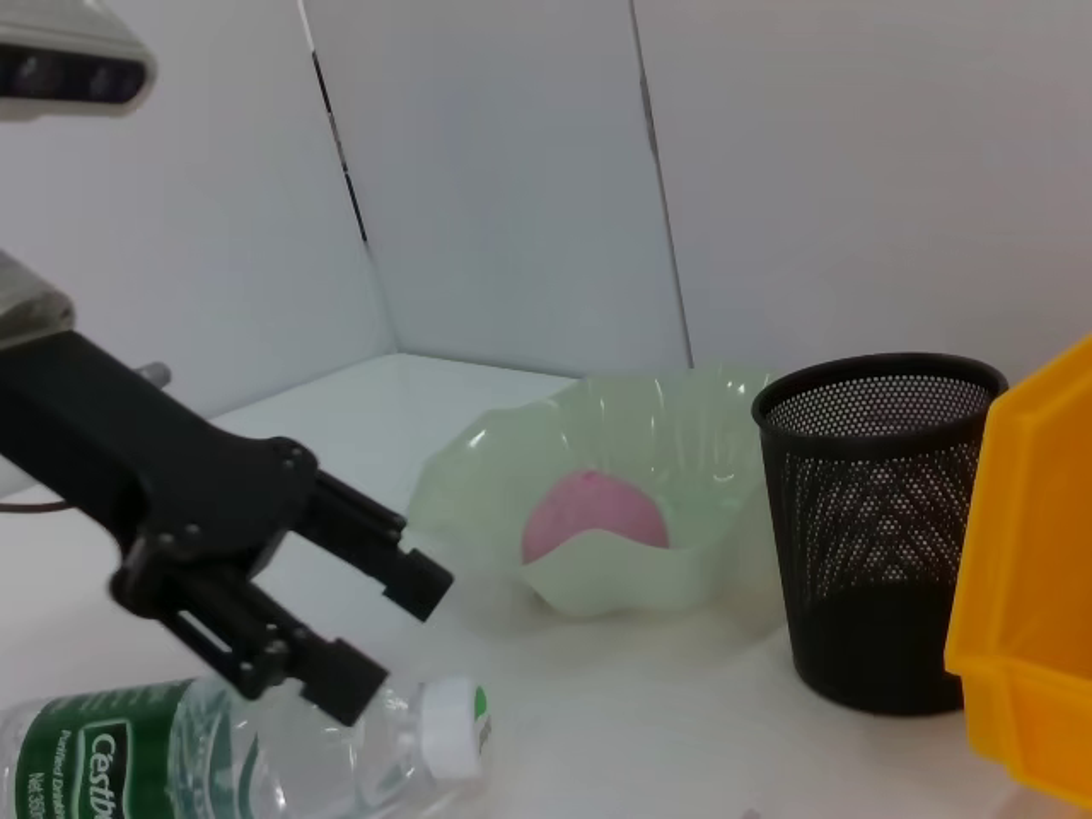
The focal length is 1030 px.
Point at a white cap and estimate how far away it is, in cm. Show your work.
Pixel: (456, 726)
Edge pixels: (455, 678), (455, 778)
Span in the image = 778 − 678 = 100 px
Actual span ≈ 3.3 cm
Distance = focal length × actual span / span in the image = 1030 × 3.3 / 100 = 34.0 cm
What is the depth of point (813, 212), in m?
0.600
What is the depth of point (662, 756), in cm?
35.9
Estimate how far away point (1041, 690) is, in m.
0.264
